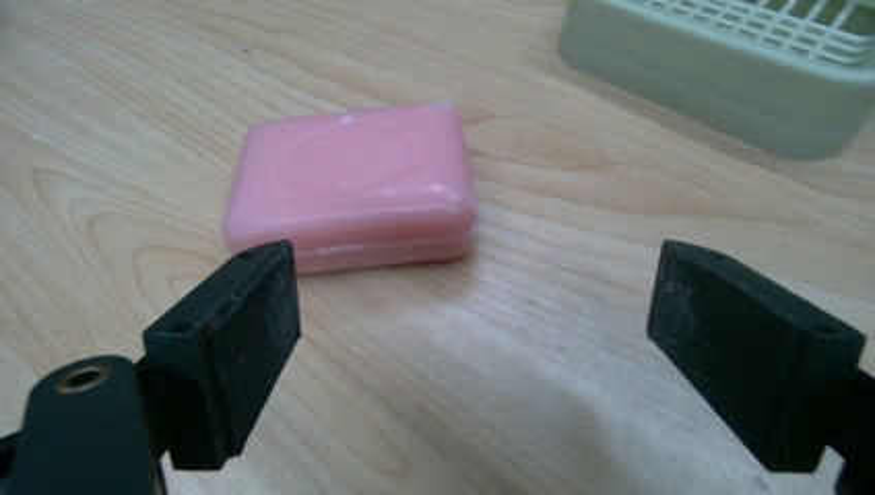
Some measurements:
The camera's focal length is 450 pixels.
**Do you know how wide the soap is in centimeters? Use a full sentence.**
A grasp on the soap requires a jaw opening of about 7.4 cm.

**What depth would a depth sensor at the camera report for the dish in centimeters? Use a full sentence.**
By my estimate, the dish is 16.2 cm from the camera.

